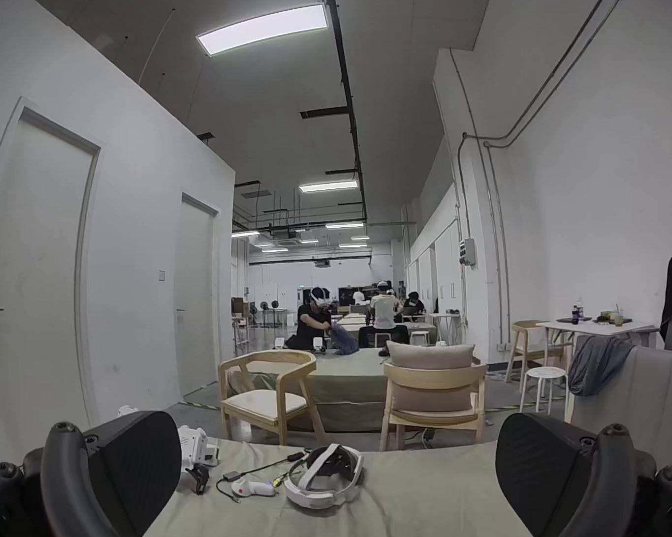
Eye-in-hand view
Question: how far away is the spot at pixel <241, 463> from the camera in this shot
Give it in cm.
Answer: 79.3cm

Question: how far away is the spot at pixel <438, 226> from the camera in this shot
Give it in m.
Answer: 5.835m

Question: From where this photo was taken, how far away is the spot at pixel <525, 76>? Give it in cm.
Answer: 251.4cm

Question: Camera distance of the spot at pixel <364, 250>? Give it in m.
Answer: 7.863m

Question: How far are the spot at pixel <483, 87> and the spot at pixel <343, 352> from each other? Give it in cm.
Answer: 467.3cm

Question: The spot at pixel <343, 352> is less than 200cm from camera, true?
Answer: no

